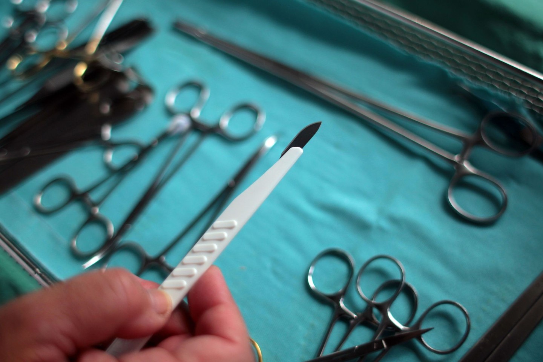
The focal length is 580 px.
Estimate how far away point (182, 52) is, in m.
0.415
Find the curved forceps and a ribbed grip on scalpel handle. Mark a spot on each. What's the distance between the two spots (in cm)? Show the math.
Curved forceps: at (169, 166), depth: about 36.8 cm
Ribbed grip on scalpel handle: at (215, 241), depth: about 25.0 cm
Offset in the image plane: about 5.4 cm
Depth offset = 36.8 - 25.0 = 11.8 cm
Distance = sqrt(offset in the image plane^2 + depth offset^2) = sqrt(5.4^2 + 11.8^2) = 13.0 cm
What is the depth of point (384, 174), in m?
0.348
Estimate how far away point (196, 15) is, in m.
0.430
